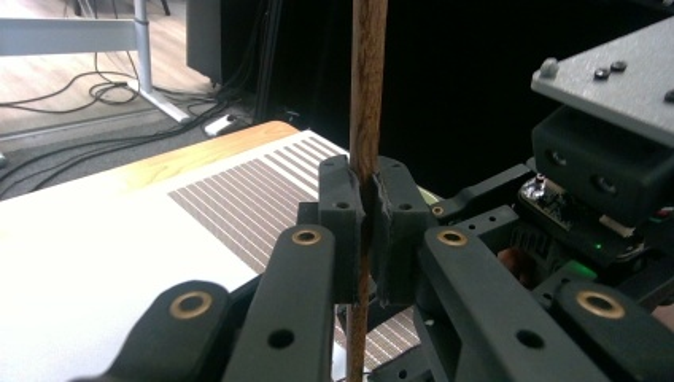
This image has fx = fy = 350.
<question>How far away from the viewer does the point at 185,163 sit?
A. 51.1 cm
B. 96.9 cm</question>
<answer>A</answer>
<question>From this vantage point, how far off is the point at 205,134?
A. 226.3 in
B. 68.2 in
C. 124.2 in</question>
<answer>B</answer>
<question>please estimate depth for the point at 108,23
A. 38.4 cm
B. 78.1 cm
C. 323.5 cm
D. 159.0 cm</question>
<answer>D</answer>
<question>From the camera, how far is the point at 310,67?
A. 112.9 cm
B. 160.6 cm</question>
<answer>B</answer>
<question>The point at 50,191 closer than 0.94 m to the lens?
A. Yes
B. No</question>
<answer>A</answer>
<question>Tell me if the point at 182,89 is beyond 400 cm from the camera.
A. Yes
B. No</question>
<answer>B</answer>
